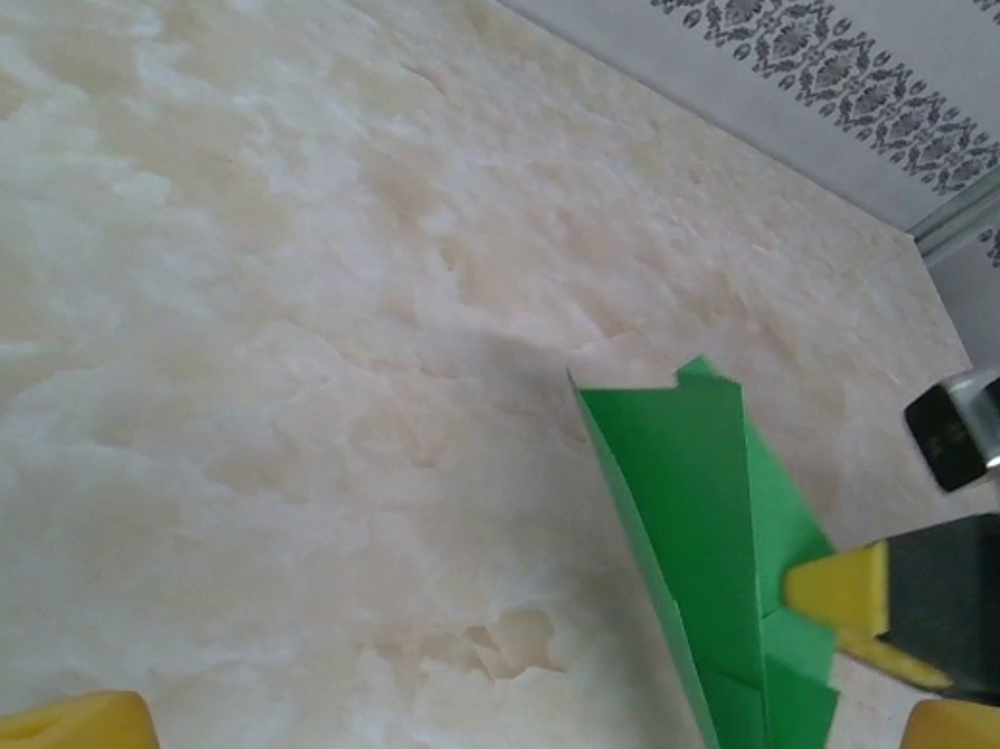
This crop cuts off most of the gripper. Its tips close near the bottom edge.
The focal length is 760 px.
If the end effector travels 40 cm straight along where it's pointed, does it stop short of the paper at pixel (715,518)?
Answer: no
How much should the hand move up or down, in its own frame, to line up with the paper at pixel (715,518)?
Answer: 6.5 cm down
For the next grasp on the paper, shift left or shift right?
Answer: right
